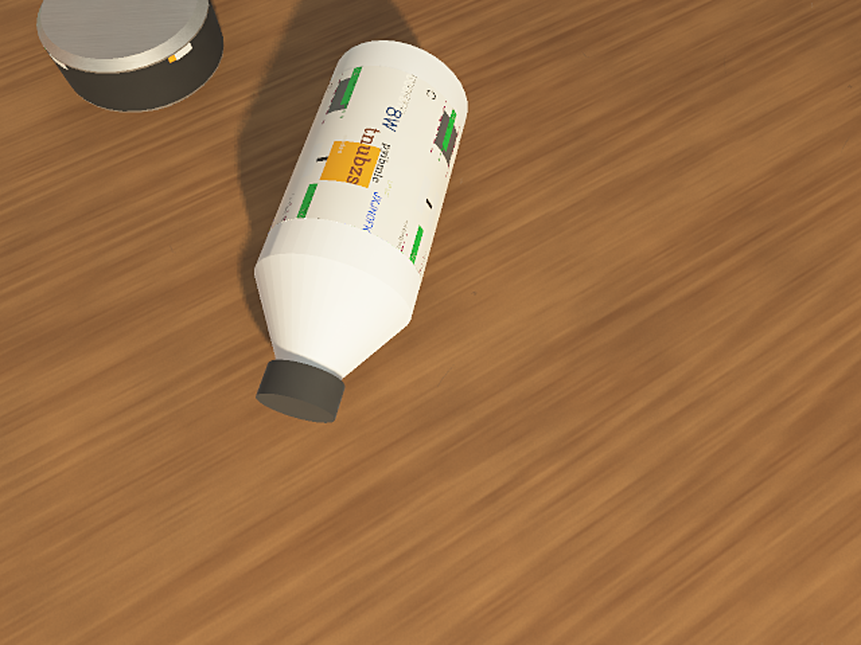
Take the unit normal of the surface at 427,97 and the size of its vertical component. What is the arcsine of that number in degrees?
56°

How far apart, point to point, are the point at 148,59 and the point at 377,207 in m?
0.159 meters

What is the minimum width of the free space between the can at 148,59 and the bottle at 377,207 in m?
0.079 meters

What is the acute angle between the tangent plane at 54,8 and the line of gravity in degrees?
90°

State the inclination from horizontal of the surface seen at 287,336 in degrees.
42°

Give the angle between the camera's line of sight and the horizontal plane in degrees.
66°

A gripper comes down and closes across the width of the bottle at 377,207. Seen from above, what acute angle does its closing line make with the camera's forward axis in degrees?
77°

